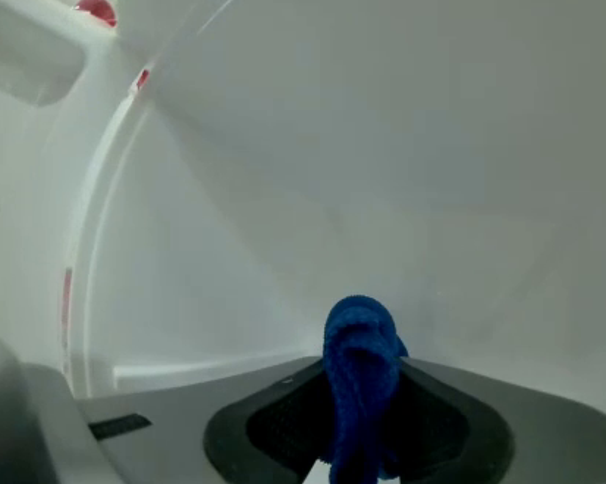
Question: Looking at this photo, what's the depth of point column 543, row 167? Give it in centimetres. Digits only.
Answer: 8.5

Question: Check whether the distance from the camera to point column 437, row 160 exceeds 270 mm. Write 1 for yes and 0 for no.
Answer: 0

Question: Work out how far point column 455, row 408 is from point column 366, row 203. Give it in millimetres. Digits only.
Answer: 150

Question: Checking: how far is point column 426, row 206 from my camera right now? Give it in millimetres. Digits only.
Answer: 141

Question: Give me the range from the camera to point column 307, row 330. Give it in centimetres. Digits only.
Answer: 18.5

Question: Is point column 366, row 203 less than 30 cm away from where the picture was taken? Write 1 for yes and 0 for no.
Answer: 1

